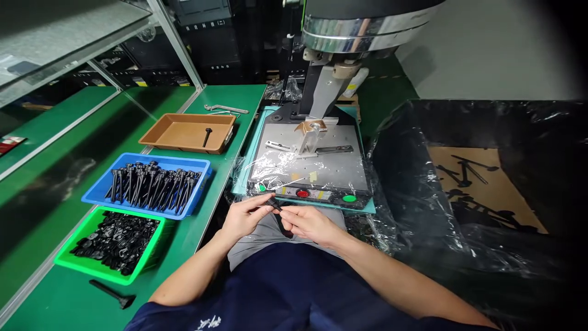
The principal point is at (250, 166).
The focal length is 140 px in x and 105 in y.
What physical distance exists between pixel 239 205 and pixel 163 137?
24.44 inches

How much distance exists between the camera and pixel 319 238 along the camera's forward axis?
0.824ft

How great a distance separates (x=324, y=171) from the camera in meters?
0.459

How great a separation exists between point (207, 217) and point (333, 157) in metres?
0.492

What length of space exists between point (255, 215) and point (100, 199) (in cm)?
58.9

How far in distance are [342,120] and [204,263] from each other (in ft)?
2.495

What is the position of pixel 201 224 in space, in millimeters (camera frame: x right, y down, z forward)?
(-148, 235, 435)

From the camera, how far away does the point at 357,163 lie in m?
0.478

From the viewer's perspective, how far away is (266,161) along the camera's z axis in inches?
20.76

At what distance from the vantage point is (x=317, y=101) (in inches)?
11.85

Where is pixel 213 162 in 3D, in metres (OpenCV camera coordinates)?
(-0.147, -0.019, 0.560)

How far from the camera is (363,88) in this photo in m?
1.869

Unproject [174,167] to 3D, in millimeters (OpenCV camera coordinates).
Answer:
(-298, 8, 559)

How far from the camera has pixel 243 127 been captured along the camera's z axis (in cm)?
66.3

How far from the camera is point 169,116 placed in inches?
27.08

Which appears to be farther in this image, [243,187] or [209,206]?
[243,187]

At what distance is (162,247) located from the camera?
16.11 inches

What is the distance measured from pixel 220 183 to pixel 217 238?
0.804ft

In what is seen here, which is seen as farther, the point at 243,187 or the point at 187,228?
the point at 243,187

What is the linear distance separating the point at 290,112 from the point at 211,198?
60.3cm
